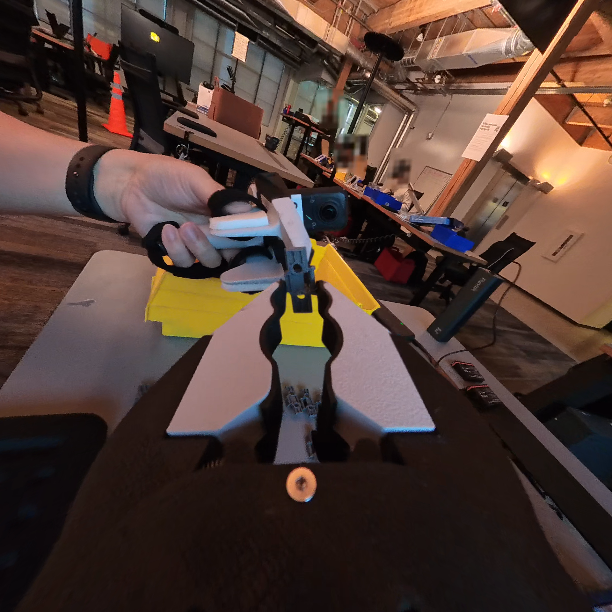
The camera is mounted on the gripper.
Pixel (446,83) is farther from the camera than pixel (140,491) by 15.6 feet.
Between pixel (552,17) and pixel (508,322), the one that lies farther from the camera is pixel (508,322).
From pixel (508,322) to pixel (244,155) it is 13.4 feet.
